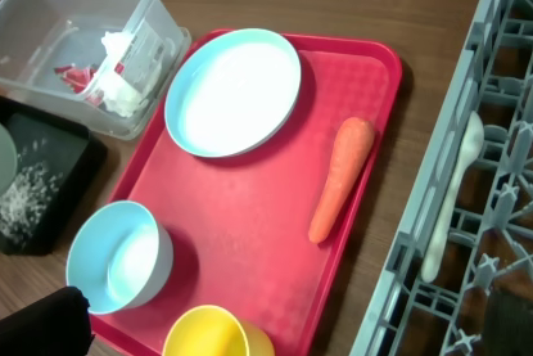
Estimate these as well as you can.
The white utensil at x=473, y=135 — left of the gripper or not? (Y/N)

N

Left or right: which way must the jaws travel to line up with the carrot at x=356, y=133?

right

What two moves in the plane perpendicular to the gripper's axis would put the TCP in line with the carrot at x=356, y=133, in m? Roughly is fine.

right 0.07 m; down 0.08 m

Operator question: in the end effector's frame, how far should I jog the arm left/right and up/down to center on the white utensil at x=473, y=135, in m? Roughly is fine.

right 0.16 m; down 0.06 m

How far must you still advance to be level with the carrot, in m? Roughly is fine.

about 0.31 m

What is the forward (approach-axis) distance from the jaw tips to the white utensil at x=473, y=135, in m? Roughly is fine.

about 0.26 m

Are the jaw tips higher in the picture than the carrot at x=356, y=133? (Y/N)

N

